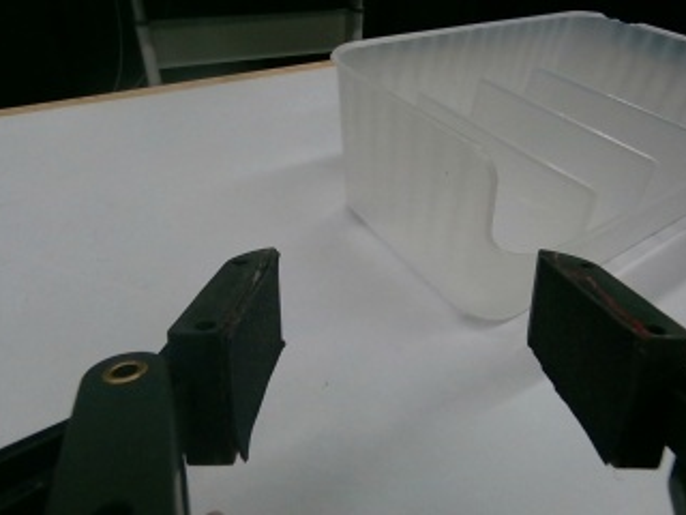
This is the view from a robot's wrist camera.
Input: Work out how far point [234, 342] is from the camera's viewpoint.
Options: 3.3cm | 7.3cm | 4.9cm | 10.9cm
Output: 7.3cm
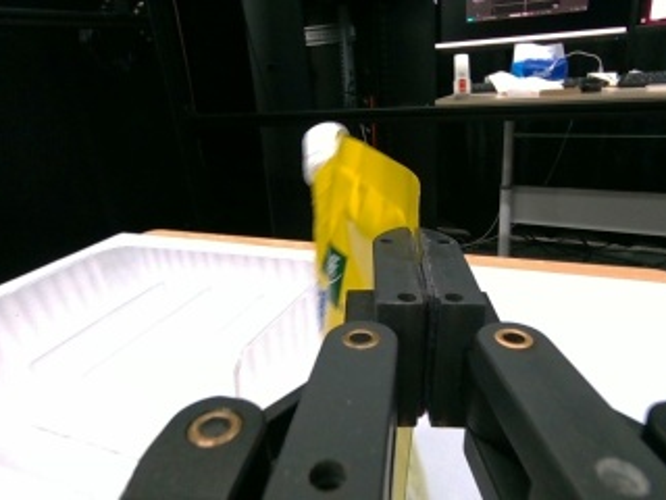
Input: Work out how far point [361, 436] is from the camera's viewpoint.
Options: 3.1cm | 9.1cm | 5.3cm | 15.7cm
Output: 5.3cm
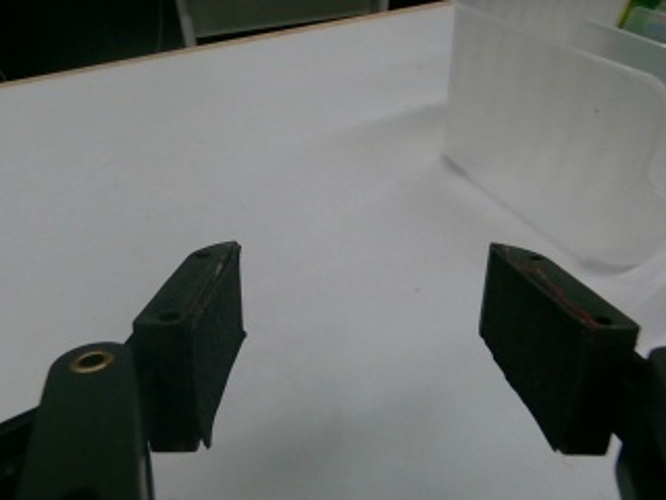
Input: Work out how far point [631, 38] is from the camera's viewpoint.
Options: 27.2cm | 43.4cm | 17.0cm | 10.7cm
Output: 27.2cm
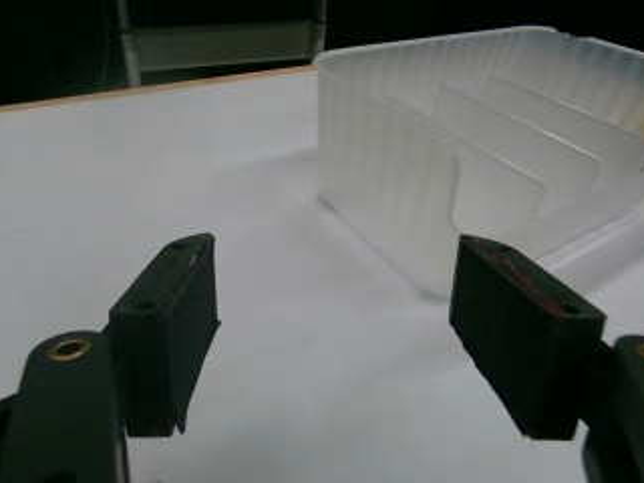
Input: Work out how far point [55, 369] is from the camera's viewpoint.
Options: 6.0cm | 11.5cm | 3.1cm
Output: 6.0cm
